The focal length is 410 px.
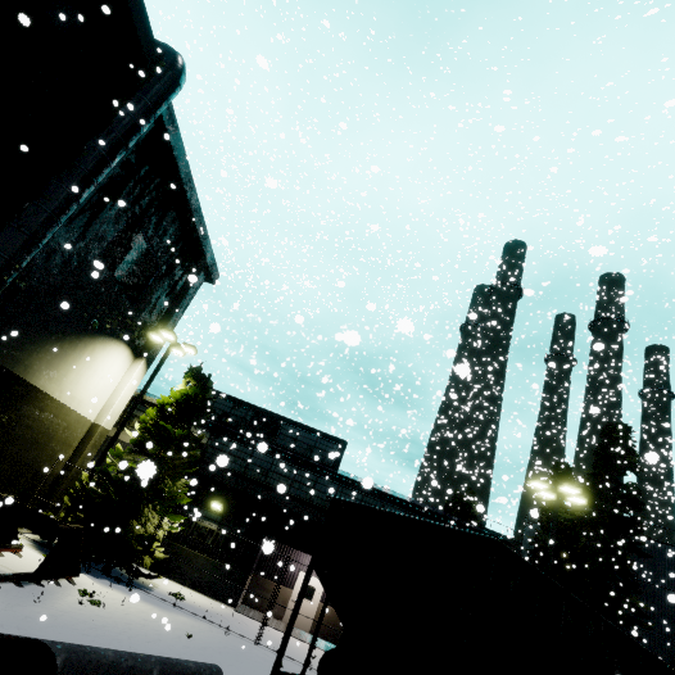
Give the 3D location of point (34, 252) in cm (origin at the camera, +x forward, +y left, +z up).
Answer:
(1070, 806, 225)

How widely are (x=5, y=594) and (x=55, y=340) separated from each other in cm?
874

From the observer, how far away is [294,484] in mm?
22246

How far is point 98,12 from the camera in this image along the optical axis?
12.4 meters

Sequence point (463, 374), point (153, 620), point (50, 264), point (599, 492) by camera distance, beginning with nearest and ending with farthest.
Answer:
point (463, 374) < point (153, 620) < point (50, 264) < point (599, 492)

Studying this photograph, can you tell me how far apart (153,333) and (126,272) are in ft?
11.0

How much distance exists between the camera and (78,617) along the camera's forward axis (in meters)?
10.2

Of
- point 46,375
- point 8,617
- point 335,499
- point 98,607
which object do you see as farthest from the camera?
point 46,375

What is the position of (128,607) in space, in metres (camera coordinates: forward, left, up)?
(12.72, 6.72, -8.70)

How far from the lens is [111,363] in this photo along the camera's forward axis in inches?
749

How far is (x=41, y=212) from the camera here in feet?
35.1

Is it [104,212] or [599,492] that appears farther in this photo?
[599,492]

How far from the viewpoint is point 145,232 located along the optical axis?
59.9 ft

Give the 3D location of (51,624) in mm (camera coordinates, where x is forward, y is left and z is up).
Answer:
(9153, 6668, -6693)

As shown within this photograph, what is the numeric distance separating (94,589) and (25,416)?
22.2 ft

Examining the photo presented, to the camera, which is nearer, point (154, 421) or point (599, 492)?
point (154, 421)

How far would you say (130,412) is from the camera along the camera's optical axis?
1845 cm

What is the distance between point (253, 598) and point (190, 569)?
3.91 meters

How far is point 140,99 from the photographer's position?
1294 centimetres

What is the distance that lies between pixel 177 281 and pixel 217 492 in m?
11.6

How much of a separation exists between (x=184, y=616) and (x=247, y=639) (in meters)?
2.53

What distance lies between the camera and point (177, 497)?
17318 millimetres
